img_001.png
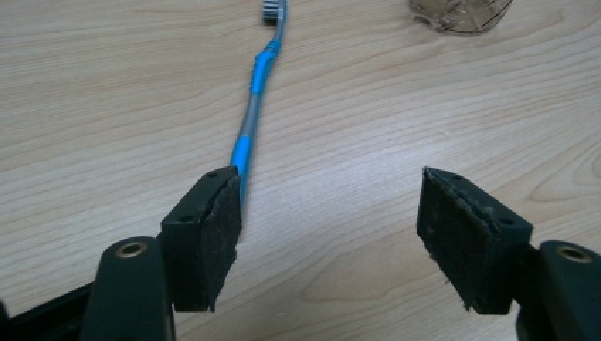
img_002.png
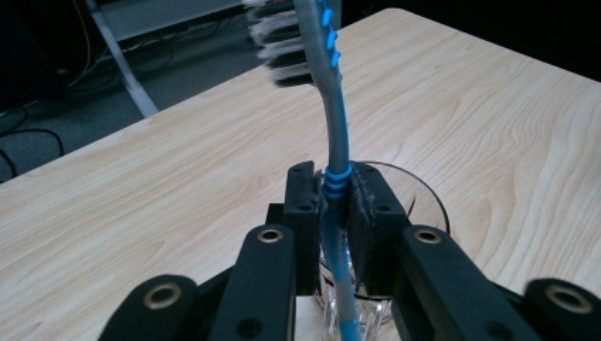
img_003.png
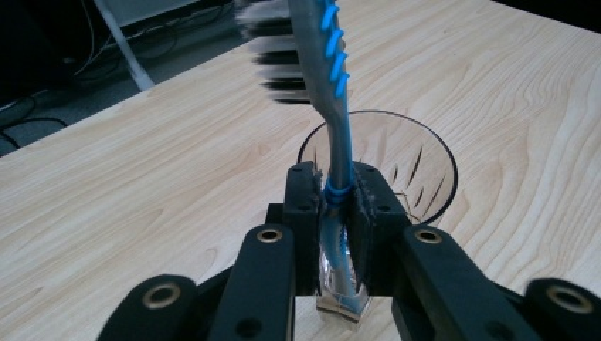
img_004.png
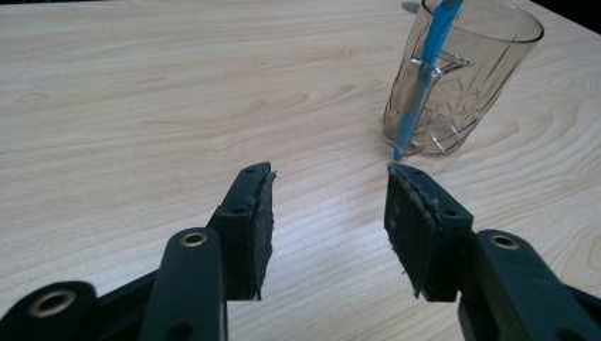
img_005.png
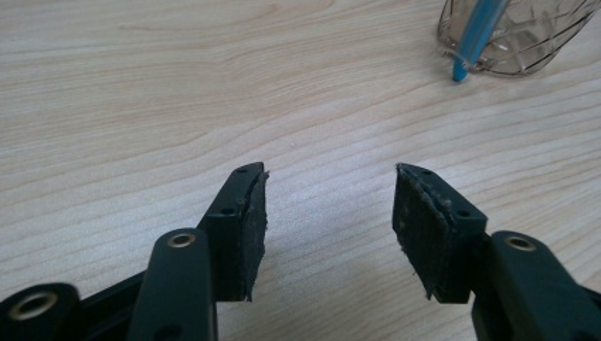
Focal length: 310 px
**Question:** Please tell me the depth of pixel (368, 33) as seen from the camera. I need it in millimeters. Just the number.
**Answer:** 198

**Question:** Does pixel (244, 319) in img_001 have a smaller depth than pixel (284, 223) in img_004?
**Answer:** Yes.

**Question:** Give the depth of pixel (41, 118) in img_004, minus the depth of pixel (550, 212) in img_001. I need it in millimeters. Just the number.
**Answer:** 76

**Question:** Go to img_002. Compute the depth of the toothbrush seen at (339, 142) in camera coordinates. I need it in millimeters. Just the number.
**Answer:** 91

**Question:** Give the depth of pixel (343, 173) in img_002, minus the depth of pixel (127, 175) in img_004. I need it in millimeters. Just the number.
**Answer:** -112

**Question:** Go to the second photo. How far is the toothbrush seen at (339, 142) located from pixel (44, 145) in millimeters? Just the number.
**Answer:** 1618

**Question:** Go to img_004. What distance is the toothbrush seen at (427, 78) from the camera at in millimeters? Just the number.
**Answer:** 184

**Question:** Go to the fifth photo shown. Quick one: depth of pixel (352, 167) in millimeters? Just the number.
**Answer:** 141

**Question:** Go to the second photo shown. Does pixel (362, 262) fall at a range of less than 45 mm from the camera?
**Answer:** No.

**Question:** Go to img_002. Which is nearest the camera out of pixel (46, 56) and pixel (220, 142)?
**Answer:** pixel (220, 142)

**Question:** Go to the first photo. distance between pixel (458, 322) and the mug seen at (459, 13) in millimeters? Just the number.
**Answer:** 207

